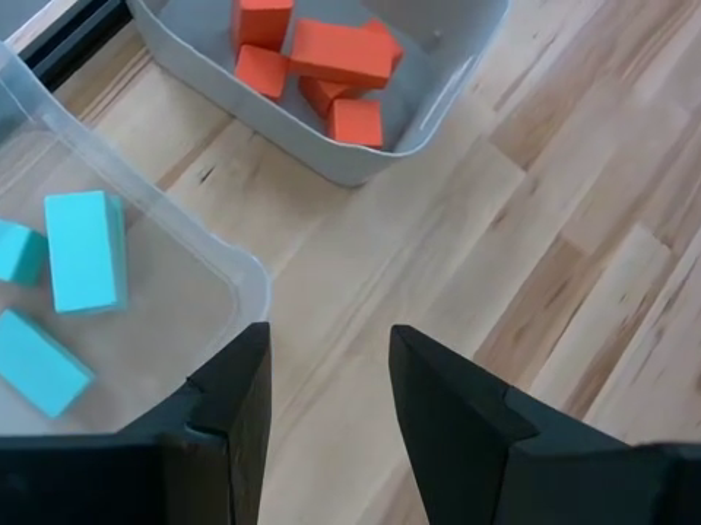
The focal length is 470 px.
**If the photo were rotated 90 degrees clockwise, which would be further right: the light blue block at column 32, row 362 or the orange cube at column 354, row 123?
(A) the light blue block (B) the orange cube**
(B)

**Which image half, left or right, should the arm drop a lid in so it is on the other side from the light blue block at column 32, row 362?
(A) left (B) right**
(B)

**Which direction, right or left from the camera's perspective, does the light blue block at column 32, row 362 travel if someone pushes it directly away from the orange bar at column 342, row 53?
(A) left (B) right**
(A)

